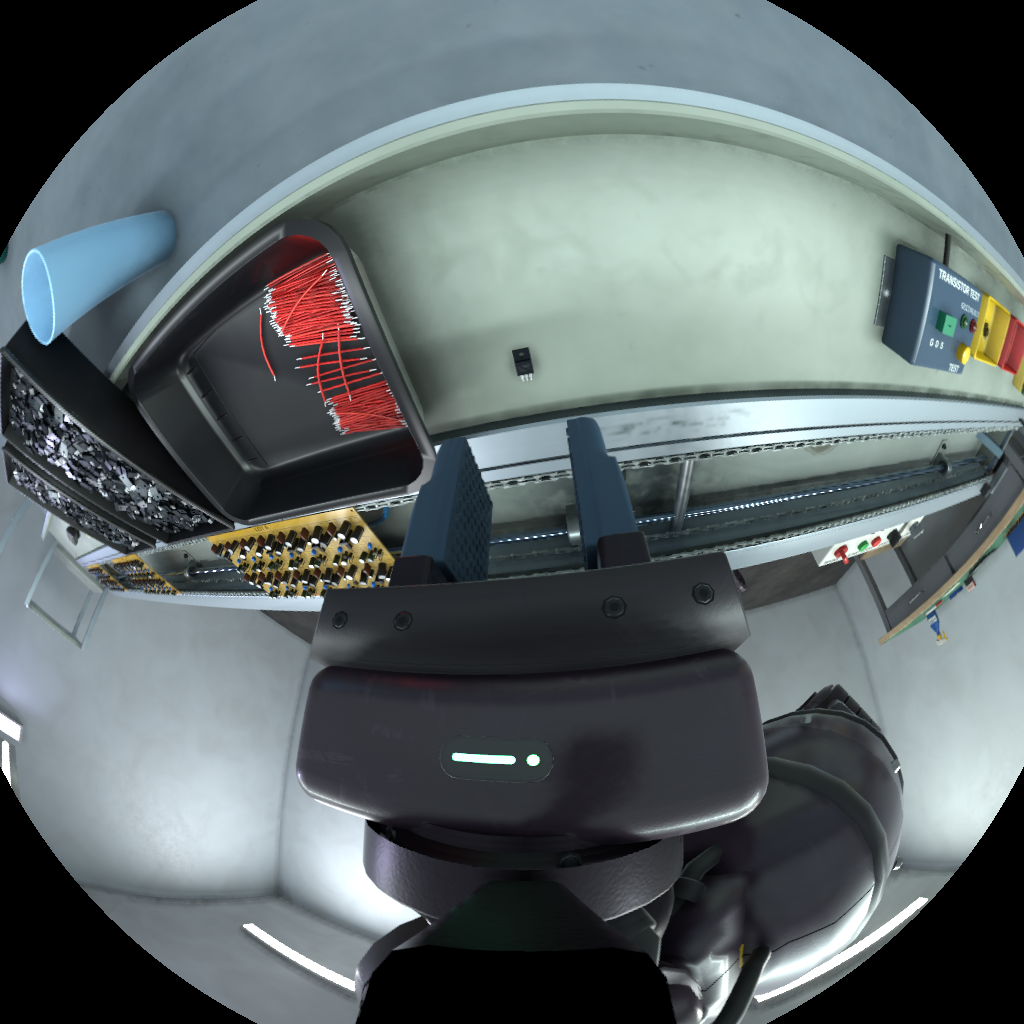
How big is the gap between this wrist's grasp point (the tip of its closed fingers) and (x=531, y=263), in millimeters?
116

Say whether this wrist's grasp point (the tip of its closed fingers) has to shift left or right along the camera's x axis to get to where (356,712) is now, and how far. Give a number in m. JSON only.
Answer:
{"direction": "left", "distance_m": 0.036}

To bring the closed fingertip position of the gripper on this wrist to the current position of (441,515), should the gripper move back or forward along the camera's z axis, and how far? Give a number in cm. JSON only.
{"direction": "back", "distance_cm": 3.4}

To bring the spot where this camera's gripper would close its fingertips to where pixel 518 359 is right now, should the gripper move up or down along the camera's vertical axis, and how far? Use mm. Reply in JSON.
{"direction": "up", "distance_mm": 73}

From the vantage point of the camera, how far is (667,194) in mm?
111

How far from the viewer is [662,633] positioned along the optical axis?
0.055 metres

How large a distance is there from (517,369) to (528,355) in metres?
0.011

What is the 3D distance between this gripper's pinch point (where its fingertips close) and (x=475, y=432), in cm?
10.9

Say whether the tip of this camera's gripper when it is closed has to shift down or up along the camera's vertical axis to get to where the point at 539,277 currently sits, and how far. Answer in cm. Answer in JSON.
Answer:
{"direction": "up", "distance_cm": 10.8}

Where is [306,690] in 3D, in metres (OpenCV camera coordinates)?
(-2.017, 1.752, 2.647)

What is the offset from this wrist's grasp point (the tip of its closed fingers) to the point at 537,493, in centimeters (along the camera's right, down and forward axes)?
(2.3, -0.3, 25.0)

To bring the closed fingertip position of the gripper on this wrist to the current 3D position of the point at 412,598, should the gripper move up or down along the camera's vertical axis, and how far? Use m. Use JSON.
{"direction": "down", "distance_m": 0.036}

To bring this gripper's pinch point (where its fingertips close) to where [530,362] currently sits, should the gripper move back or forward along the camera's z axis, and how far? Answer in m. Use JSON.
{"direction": "forward", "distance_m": 0.060}

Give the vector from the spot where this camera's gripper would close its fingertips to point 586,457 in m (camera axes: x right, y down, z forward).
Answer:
(0.016, 0.002, -0.033)

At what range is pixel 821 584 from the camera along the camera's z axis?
2.086m

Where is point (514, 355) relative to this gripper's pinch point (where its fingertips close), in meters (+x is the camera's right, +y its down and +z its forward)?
(-0.004, -0.075, 0.059)

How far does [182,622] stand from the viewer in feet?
5.290

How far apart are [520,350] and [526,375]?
0.056ft

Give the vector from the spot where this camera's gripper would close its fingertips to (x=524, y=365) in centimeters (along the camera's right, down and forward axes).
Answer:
(0.2, -6.9, 6.1)
